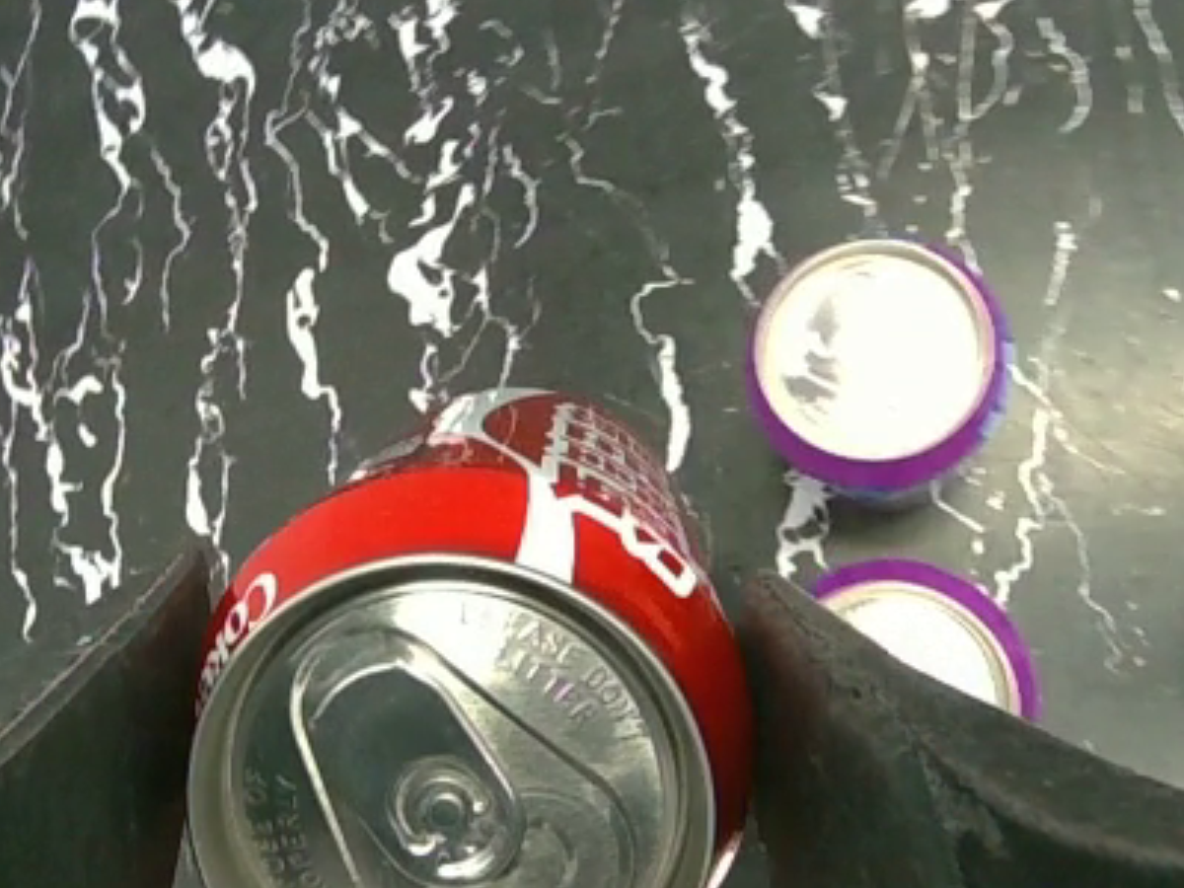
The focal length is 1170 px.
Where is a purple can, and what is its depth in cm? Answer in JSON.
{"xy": [880, 341], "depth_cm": 27.7}
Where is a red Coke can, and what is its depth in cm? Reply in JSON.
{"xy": [466, 794], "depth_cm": 11.6}
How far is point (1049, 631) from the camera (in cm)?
36.0
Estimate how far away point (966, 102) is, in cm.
38.6
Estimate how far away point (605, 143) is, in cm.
42.9
